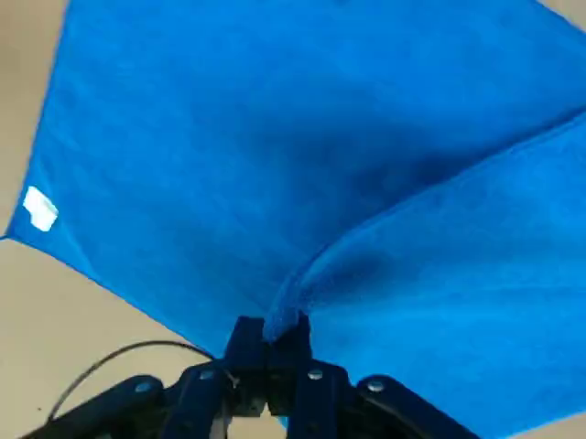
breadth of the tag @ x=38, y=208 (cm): 3
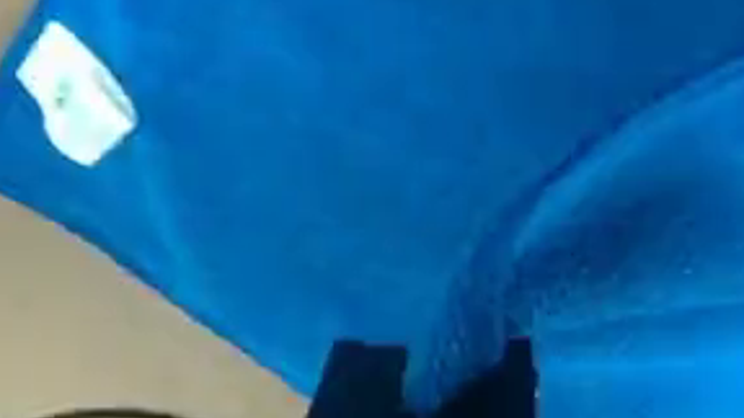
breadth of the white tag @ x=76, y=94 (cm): 3
